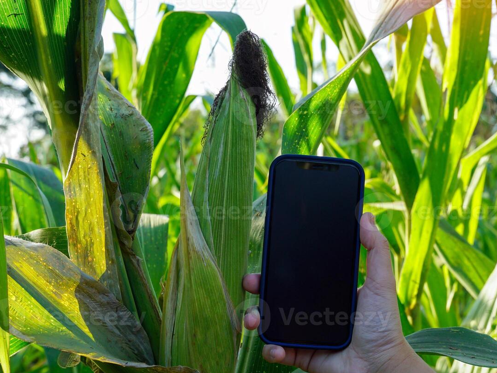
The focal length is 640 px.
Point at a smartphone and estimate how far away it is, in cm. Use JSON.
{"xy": [311, 252], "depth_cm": 50.6}
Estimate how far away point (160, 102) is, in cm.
61.6
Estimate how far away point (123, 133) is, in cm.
45.1
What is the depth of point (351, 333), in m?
0.492
